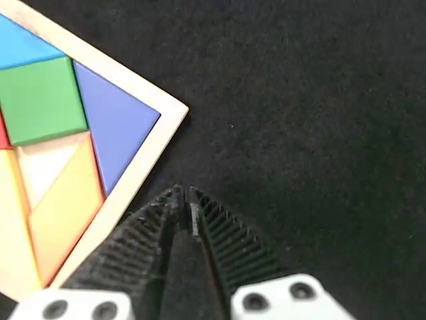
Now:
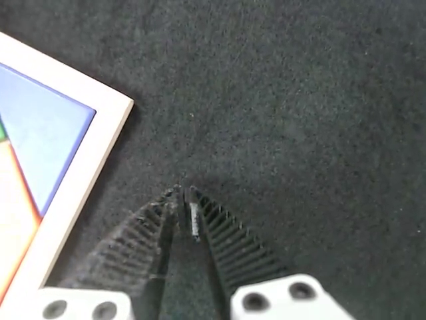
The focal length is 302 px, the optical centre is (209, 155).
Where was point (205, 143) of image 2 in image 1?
[241, 148]
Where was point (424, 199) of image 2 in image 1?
[415, 210]
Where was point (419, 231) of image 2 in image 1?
[411, 236]
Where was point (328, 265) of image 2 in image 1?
[336, 260]
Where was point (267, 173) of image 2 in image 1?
[290, 176]
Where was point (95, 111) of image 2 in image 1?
[160, 114]
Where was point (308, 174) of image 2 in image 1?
[322, 181]
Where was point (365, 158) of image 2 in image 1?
[368, 172]
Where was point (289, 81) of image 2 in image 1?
[310, 106]
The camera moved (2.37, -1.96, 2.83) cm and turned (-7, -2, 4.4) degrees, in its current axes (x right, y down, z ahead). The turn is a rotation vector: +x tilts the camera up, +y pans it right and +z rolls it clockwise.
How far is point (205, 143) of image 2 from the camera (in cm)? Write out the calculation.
Same point in image 1: (241, 148)
Lens distortion: small
Corrected for the turn = (241, 148) rotated by (7, 2, -4.4) degrees = (250, 108)
Disparity in x = 250 − 205 = 45 px
Pixels from centre = 250 − 209 = 41 px
Depth = (focal length × move right − pixels from centre × move ahead) / disparity = (302 × 2.37 − 41 × 2.83) / 45 = (715.74 − 116.03) / 45 = 599.71 / 45 = 13.3 cm
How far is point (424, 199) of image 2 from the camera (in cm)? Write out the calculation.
Same point in image 1: (415, 210)
Lens distortion: small
Corrected for the turn = (415, 210) rotated by (7, 2, -4.4) degrees = (431, 157)
Disparity in y = 157 − 199 = -42 px
Pixels from centre = 157 − 155 = 2 px
Depth = (focal length × move down − pixels from centre × move ahead) / disparity = (302 × (-1.96) − 2 × 2.83) / (-42) = (-591.92 − 5.66) / (-42) = -597.58 / (-42) = 14.2 cm
